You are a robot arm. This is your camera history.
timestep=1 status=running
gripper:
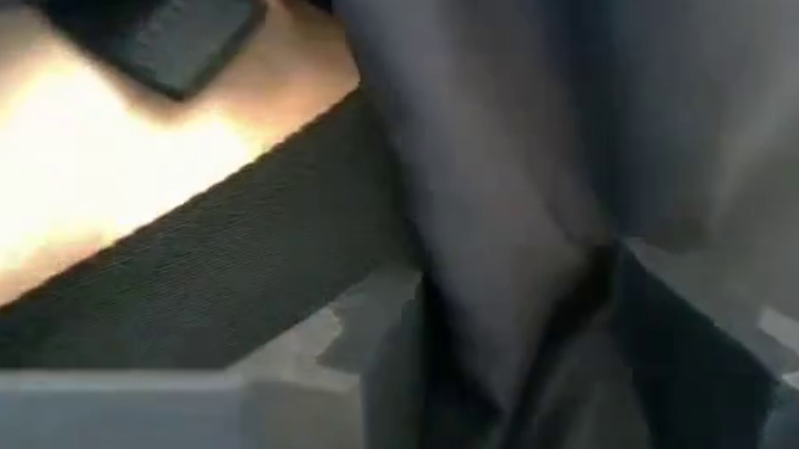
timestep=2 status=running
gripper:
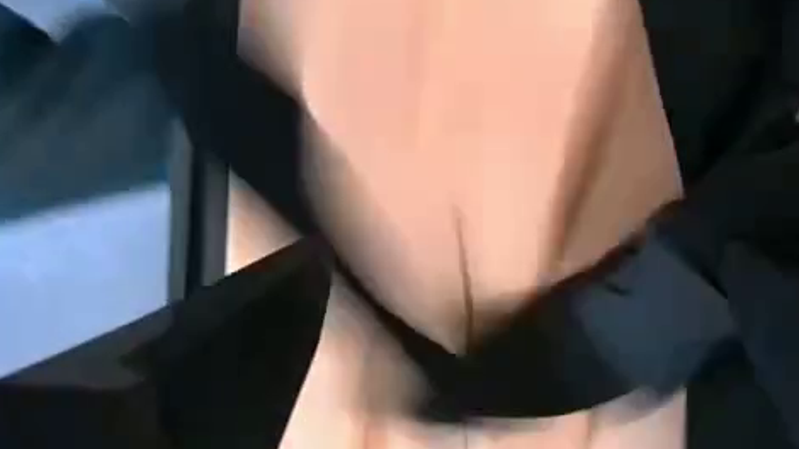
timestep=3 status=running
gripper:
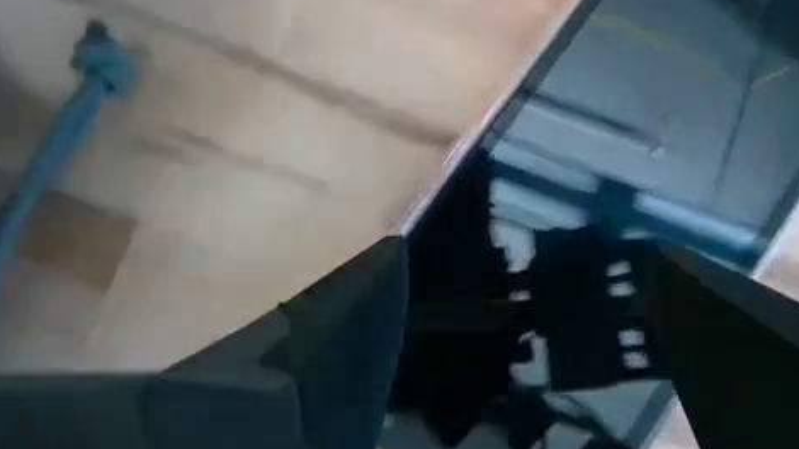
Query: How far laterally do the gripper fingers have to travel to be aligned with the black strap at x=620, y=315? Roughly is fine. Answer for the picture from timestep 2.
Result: 3cm to the right.
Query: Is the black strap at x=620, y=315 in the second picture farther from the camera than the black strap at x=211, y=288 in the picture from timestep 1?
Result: Yes.
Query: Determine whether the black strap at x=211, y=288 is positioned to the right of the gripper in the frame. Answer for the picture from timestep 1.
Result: No.
